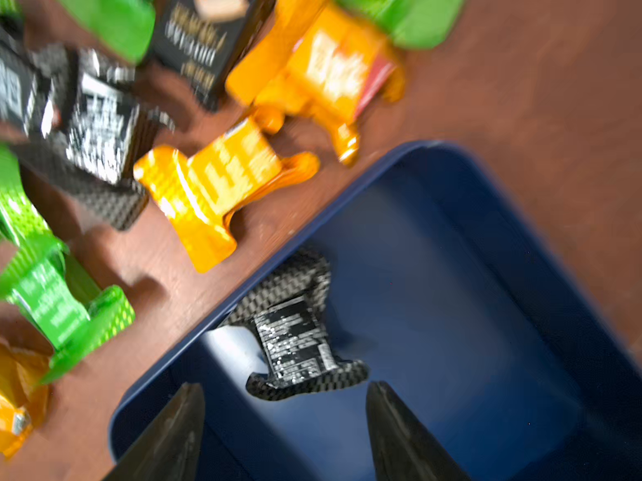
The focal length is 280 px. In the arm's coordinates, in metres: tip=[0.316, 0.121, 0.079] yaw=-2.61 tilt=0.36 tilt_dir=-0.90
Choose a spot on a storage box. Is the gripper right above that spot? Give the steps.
Storage box: pixel (438, 300)
Going straight down, the gripper lands at: (295, 342)
Gap right in the image ≈ 0.080 m
Gap up in the image ≈ 0.016 m
Image right, in the arm's axes = (cos(yaw), sin(yaw)) = (cos(-2.61), sin(-2.61)) = (-0.862, -0.507)
Image up, in the arm's axes = (-sin(yaw), cos(yaw)) = (0.507, -0.862)
Move = gap right * image right + gap up * image up = 0.080 * (-0.862, -0.507) + 0.016 * (0.507, -0.862) = (-0.061, -0.054) m
New position = tip + move = (0.316, 0.121) + (-0.061, -0.054) = (0.255, 0.067) m
Distance to move = sqrt((-0.061)^2 + (-0.054)^2) = 0.081 m
Lined up (within 0.02 m)? 0.081 >= 0.02, so no
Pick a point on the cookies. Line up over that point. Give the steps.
Cookies: pixel (221, 188)
Going straight down, the gripper lands at: (295, 342)
Gap right in the image ≈ -0.040 m
Gap up in the image ≈ 0.072 m
Image right, in the arm's axes = (cos(yaw), sin(yaw)) = (cos(-2.61), sin(-2.61)) = (-0.862, -0.507)
Image up, in the arm's axes = (-sin(yaw), cos(yaw)) = (0.507, -0.862)
Move = gap right * image right + gap up * image up = -0.040 * (-0.862, -0.507) + 0.072 * (0.507, -0.862) = (0.071, -0.042) m
New position = tip + move = (0.316, 0.121) + (0.071, -0.042) = (0.387, 0.079) m
Distance to move = sqrt(0.071^2 + (-0.042)^2) = 0.082 m
Lined up to begin with (within 0.02 m)? 0.082 >= 0.02, so no
